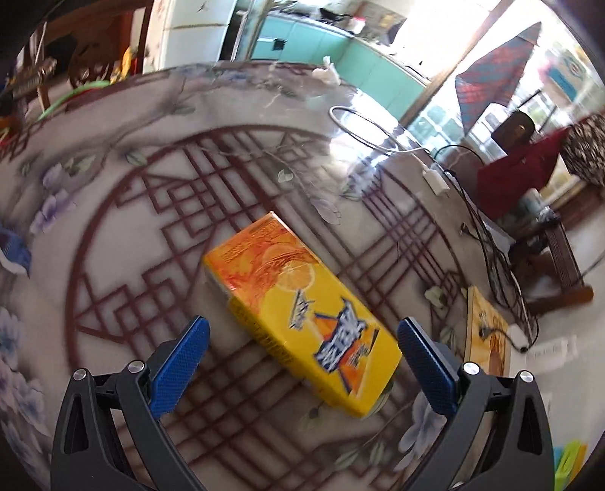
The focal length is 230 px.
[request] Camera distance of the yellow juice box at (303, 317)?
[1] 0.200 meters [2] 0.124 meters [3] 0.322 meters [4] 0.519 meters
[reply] [2]
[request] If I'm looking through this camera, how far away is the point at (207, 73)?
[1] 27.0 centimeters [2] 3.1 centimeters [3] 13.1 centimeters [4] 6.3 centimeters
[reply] [1]
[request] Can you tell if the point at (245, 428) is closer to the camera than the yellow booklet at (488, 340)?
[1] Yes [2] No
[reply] [1]
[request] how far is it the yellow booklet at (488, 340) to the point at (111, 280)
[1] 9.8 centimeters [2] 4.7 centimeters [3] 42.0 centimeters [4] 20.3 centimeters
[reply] [3]
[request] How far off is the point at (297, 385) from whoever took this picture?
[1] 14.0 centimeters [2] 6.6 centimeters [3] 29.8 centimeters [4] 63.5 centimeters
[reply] [1]
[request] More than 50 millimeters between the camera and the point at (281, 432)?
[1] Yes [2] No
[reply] [1]
